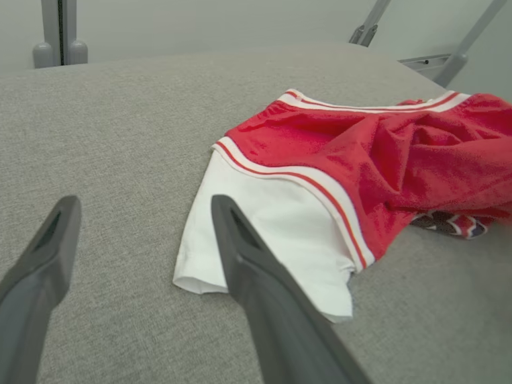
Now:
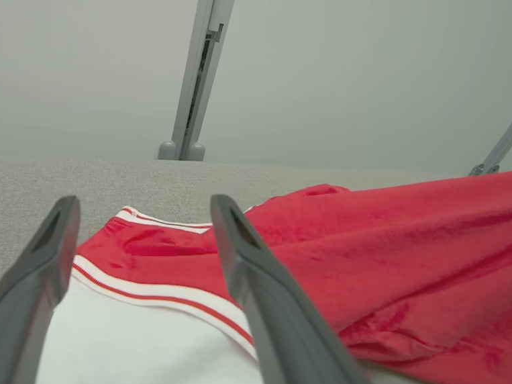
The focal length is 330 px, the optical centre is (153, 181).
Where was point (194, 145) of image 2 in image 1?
[74, 43]
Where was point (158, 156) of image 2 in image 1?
[34, 60]
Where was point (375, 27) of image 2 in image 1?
out of view
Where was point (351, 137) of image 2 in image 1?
[241, 12]
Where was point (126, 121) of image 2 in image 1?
out of view
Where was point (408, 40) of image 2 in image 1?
out of view
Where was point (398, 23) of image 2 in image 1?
out of view
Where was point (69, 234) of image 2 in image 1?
on the gripper
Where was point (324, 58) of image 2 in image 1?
out of view
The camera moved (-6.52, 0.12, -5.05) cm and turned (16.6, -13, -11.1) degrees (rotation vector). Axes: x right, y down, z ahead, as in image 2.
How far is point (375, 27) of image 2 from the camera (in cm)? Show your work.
Match in image 1: out of view, so can't triangulate
Depth ~ 69.7 cm
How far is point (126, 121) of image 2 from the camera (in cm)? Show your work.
Match in image 1: out of view, so can't triangulate
Depth ~ 73.4 cm
